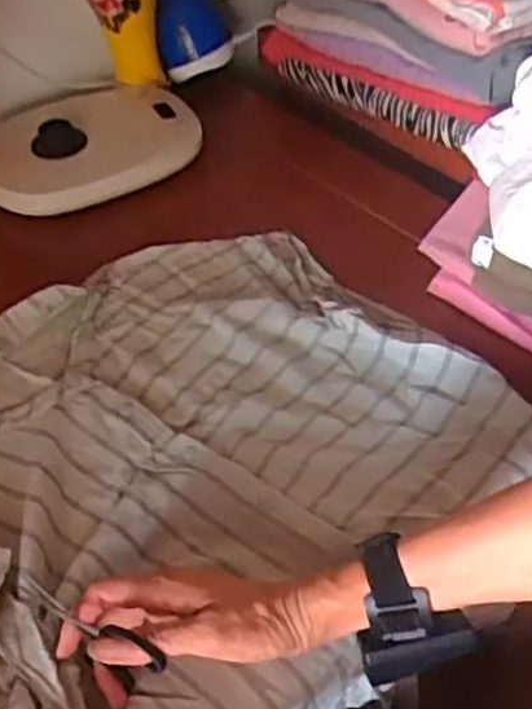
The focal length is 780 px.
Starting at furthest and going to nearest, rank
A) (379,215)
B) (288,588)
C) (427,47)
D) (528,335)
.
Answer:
1. (379,215)
2. (427,47)
3. (528,335)
4. (288,588)

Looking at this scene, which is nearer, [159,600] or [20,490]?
[159,600]

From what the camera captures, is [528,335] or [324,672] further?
[528,335]

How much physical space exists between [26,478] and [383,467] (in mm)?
260

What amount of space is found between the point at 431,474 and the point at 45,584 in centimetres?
28.0

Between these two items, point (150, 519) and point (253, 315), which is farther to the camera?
point (253, 315)

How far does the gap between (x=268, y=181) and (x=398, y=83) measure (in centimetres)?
15.6

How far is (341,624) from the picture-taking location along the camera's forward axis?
434 millimetres

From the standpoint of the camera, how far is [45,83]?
807mm

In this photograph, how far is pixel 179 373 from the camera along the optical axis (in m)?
0.640

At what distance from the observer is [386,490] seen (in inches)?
21.62

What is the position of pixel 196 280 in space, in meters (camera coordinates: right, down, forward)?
(-0.061, -0.061, 0.716)

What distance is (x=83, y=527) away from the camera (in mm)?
543

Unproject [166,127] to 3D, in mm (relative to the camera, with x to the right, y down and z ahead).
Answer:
(-99, -220, 838)

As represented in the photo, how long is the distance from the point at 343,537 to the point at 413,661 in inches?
3.82

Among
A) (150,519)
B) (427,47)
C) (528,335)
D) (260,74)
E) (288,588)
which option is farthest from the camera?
(260,74)

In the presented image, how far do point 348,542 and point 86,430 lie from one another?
223 millimetres

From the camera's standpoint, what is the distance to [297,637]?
431 millimetres

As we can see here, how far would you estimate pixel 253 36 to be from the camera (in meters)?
0.901

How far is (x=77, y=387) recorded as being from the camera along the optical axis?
62.4 centimetres

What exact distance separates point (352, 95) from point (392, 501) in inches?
17.17

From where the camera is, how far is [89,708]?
17.52 inches

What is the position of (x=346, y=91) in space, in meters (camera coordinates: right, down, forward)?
(0.078, -0.246, 0.809)
